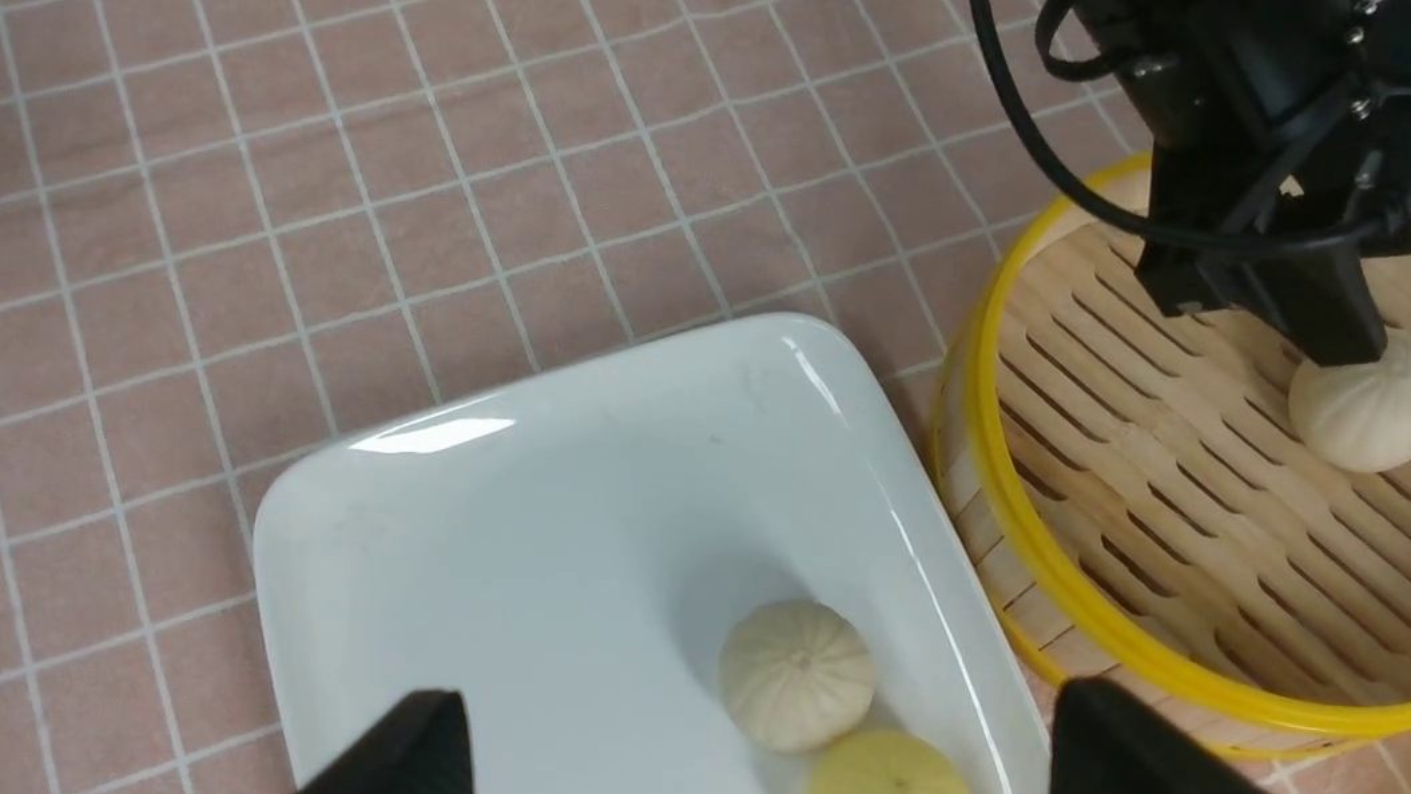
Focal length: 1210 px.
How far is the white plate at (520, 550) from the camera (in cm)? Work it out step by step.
Actual size: about 24.5 cm
Edge pixels: (287, 740), (983, 597)
Size in pixels = sqrt((983 - 287)^2 + (740 - 597)^2) = 711 px
Depth = focal length * actual size / size in pixels = 1210 * 24.5 / 711 = 41.7 cm
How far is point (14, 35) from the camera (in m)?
0.523
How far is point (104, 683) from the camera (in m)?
0.423
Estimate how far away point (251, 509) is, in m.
0.450
